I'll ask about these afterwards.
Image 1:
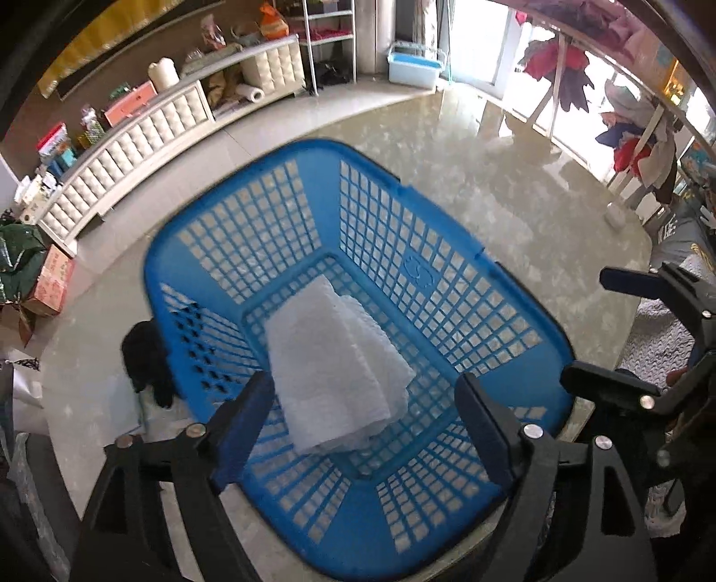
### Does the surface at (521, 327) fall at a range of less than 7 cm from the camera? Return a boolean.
false

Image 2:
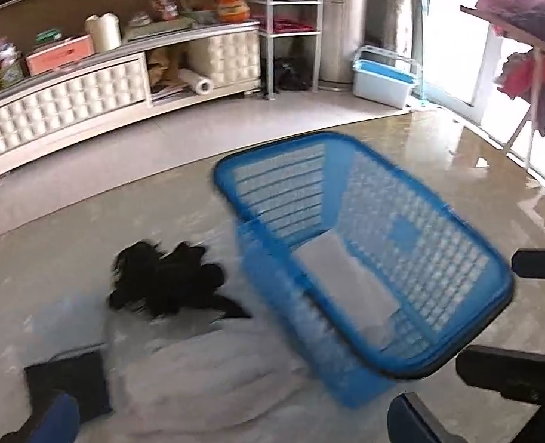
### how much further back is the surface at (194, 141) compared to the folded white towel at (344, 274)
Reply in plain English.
The difference in camera distance, the surface at (194, 141) minus the folded white towel at (344, 274), is 116.8 cm.

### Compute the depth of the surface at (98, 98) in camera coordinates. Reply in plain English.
The z-distance from the camera to the surface at (98, 98) is 140.4 cm.

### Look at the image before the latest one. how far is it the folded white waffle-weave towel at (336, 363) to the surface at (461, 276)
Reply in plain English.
The segment joining the folded white waffle-weave towel at (336, 363) and the surface at (461, 276) has a length of 9.9 cm.

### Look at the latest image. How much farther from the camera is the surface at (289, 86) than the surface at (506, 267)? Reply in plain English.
From the camera, the surface at (289, 86) is more distant than the surface at (506, 267) by 167.1 cm.

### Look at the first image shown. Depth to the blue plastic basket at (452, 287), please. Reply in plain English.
The z-distance from the camera to the blue plastic basket at (452, 287) is 17.1 cm.

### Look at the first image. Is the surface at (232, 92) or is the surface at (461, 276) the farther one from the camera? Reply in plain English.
Of the surface at (232, 92) and the surface at (461, 276), the one sitting further away is the surface at (232, 92).

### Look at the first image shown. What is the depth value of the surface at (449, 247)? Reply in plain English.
Along the camera's viewing axis, the surface at (449, 247) is 16.7 cm out.

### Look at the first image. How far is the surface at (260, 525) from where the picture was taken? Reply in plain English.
The distance between the lens and the surface at (260, 525) is 18.1 cm.

